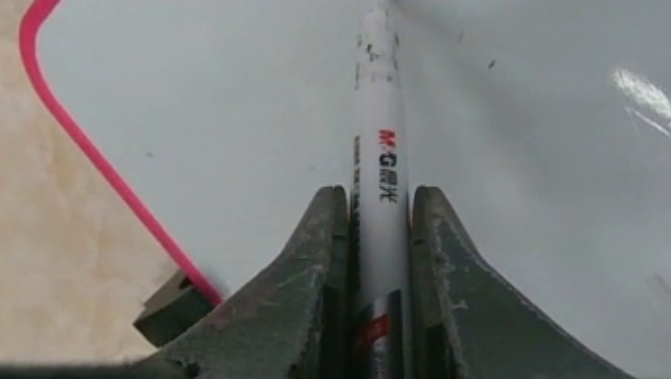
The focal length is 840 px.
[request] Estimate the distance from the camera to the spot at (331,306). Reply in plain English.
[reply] The camera is 93mm from the spot at (331,306).
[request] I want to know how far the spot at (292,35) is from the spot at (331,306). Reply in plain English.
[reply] Around 118mm.
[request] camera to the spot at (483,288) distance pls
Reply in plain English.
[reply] It's about 94mm away.
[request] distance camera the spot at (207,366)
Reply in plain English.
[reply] About 72mm from the camera.
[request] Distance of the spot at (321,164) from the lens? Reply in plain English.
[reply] It's 222mm away.
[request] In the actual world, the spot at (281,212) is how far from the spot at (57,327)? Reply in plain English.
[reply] Approximately 119mm.
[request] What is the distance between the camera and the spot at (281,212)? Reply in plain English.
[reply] Approximately 243mm.
